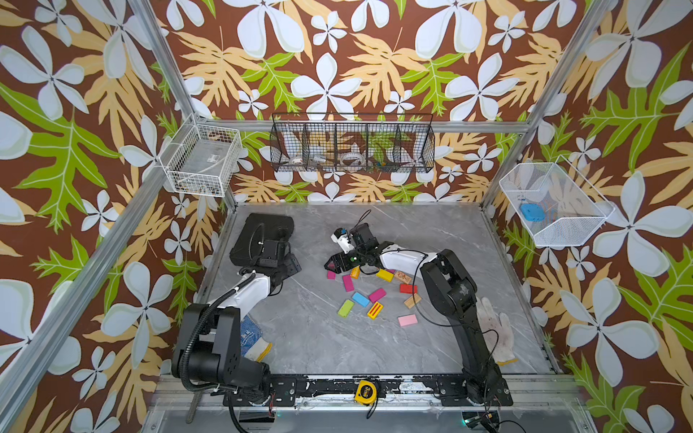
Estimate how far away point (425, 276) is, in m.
0.582
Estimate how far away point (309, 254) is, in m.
1.059
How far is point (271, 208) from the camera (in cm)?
124.5
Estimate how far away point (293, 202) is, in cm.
128.1
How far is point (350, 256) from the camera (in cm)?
89.5
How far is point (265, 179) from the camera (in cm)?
117.2
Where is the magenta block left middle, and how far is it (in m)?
(347, 281), 0.982 m
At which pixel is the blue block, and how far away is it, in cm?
(362, 300), 92.2 cm
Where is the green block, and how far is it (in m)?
(343, 311), 0.902 m
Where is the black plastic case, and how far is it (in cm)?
(257, 228), 106.2 cm
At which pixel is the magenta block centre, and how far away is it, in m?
(378, 294), 0.949 m
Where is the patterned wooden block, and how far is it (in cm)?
(399, 275), 97.7 cm
